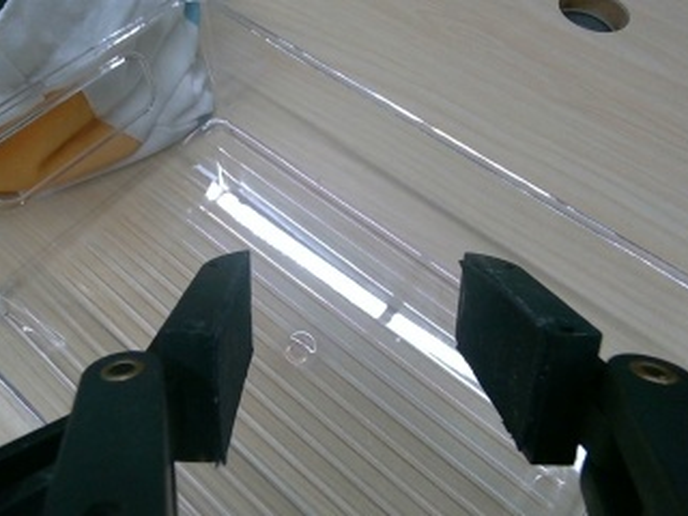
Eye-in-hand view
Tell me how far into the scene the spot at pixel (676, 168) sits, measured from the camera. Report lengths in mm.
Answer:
279 millimeters or so.
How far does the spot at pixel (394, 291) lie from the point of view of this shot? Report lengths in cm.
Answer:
Maybe 23 centimeters.
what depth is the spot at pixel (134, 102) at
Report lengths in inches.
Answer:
It's about 9 inches away.
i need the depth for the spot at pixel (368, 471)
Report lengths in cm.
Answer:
Maybe 19 centimeters.
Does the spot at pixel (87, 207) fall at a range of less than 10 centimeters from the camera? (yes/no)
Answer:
no
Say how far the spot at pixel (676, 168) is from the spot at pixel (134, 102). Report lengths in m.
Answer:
I'd say 0.30 meters.
